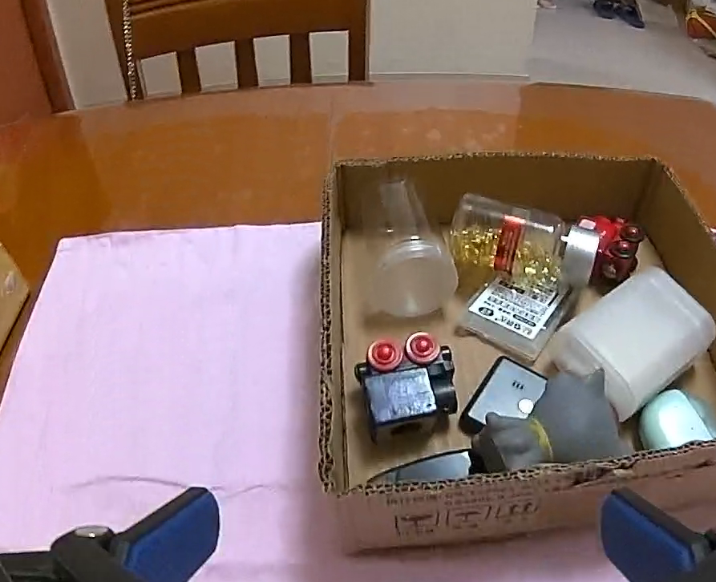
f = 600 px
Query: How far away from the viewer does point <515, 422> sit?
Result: about 26.5cm
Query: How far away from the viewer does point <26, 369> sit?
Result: about 38.1cm
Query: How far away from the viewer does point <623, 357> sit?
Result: about 29.8cm
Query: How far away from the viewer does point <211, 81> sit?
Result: about 207.4cm
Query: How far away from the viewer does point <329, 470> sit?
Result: about 24.2cm
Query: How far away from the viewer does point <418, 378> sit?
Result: about 30.9cm
